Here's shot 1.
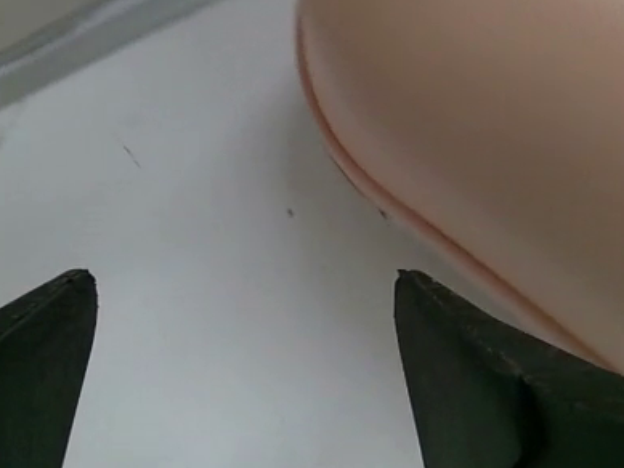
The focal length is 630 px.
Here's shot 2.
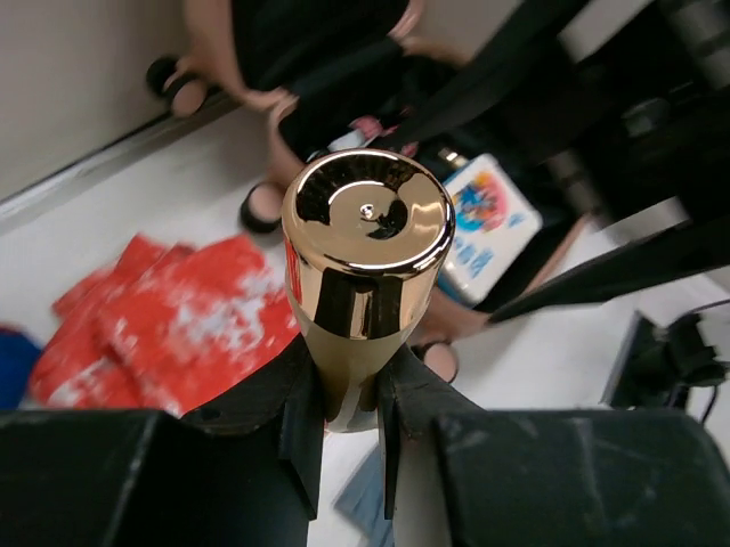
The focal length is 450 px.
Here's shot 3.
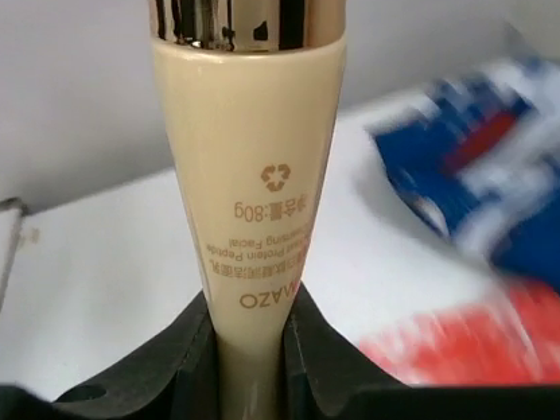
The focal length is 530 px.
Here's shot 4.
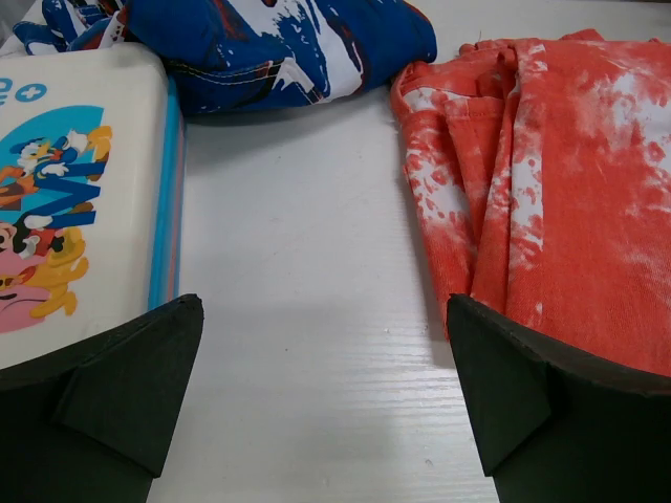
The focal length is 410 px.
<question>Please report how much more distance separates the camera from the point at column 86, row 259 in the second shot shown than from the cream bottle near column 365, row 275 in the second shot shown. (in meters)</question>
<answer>0.441 meters.</answer>
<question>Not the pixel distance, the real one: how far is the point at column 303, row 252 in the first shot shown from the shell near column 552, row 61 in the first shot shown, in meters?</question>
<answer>0.222 meters.</answer>
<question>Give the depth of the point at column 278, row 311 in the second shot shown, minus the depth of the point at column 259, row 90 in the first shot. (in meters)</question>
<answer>0.131 meters.</answer>
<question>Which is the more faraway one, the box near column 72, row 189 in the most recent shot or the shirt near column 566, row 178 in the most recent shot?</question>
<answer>The shirt.</answer>
